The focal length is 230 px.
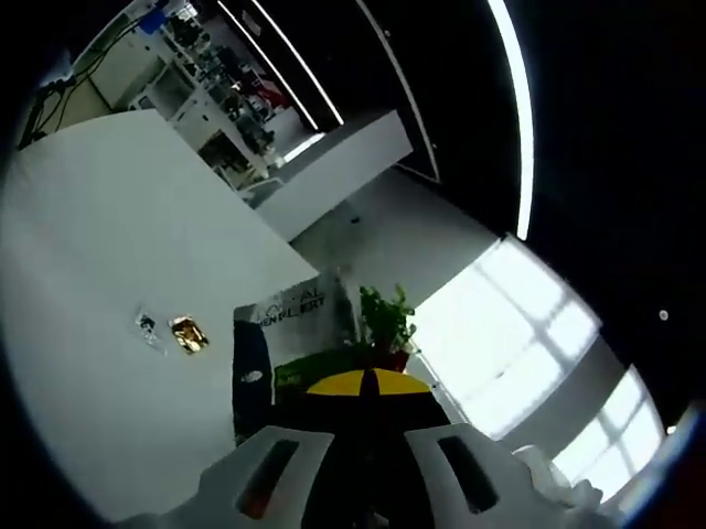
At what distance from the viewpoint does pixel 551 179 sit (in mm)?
1555

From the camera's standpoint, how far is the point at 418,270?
282.8cm

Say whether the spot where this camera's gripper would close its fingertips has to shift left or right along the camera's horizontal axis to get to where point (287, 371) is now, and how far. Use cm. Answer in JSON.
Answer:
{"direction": "left", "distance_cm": 4.3}

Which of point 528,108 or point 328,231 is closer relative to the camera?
point 528,108

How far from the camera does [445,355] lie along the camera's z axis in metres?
2.213

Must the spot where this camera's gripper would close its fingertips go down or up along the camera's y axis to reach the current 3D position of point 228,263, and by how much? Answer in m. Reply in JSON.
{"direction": "up", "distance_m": 0.051}

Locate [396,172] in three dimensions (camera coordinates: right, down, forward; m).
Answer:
(0.693, -1.652, 3.946)

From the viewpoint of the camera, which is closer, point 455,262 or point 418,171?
point 455,262

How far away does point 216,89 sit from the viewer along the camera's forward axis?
2390mm

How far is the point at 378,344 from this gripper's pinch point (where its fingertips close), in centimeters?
98.8

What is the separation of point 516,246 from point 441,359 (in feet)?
5.422

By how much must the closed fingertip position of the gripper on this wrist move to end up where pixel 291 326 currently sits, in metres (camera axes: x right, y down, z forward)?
(-0.043, -0.007, 0.030)

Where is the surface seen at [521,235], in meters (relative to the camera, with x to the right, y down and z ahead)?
(1.818, -0.322, 2.131)

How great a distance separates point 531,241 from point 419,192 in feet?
6.146

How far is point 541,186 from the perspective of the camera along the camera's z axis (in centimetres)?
173.8

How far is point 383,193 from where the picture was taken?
3753mm

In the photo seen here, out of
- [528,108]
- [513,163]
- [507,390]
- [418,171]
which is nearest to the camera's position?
[528,108]

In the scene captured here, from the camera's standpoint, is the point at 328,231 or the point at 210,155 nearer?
the point at 210,155

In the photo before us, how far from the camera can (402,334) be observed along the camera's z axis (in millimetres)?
1048

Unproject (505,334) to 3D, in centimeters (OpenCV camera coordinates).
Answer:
(155.2, 73.9, 202.0)

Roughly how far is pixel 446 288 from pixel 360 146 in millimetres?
2063

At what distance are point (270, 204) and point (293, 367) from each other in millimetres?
2874

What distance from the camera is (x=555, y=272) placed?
6.591 ft

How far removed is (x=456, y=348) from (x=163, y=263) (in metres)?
2.500

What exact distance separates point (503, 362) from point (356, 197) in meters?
3.311

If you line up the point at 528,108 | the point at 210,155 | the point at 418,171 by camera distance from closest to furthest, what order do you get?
the point at 528,108, the point at 210,155, the point at 418,171

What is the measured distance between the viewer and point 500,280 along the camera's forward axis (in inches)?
91.77
